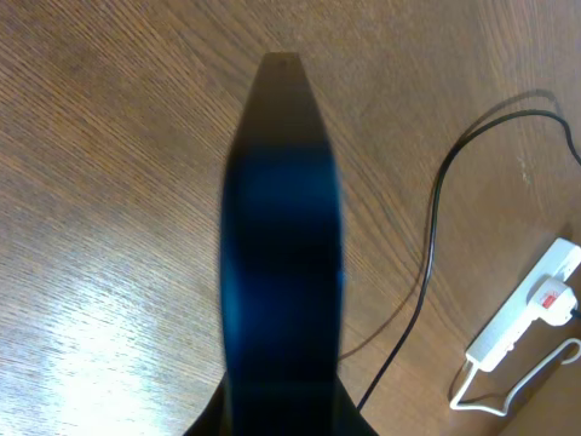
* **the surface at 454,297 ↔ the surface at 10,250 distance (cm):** 42.6
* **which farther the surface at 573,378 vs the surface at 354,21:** surface at 573,378
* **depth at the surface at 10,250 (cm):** 19.1
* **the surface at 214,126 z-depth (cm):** 21.8
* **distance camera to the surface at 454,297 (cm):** 45.3
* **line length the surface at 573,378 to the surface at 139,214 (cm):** 95.9
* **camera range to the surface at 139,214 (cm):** 21.8
